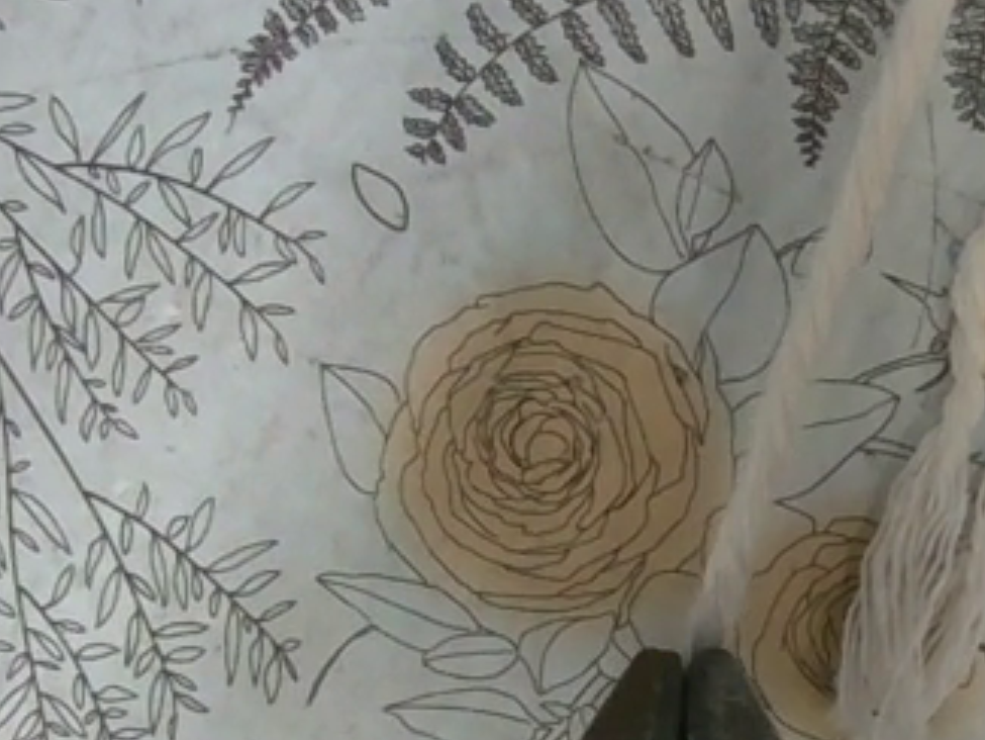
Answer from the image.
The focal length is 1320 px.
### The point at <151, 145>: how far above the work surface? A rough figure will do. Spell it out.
Zero centimetres.

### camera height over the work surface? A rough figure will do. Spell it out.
Fifteen centimetres.

